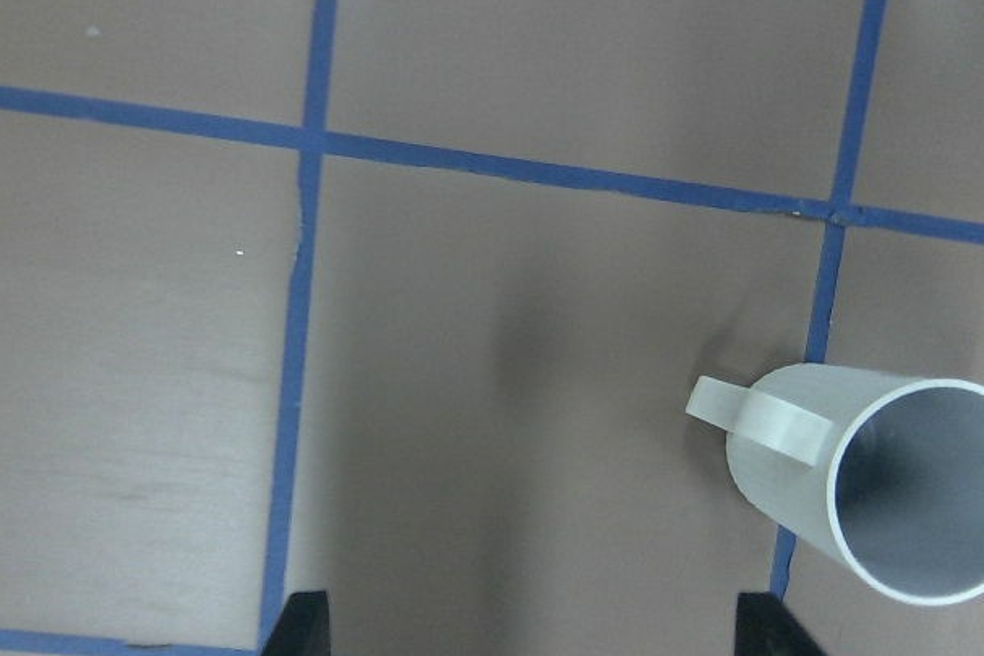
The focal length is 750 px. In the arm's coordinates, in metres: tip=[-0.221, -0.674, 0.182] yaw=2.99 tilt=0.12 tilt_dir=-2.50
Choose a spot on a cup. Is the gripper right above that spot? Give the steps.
Cup: pixel (863, 459)
Spot straight below the gripper: (465, 461)
Error right in the image ≈ 0.188 m
Error up in the image ≈ -0.004 m
Image right, in the arm's axes = (cos(yaw), sin(yaw)) = (cos(2.99), sin(2.99)) = (-0.989, 0.151)
Image up, in the arm's axes = (-sin(yaw), cos(yaw)) = (-0.151, -0.989)
Move = error right * image right + error up * image up = 0.188 * (-0.989, 0.151) + (-0.004) * (-0.151, -0.989) = (-0.185, 0.032) m
New position = tip + move = (-0.221, -0.674) + (-0.185, 0.032) = (-0.406, -0.642) m
Length of the move = sqrt((-0.185)^2 + 0.032^2) = 0.188 m
Lined up (within 0.02 m)? 0.188 >= 0.02, so no
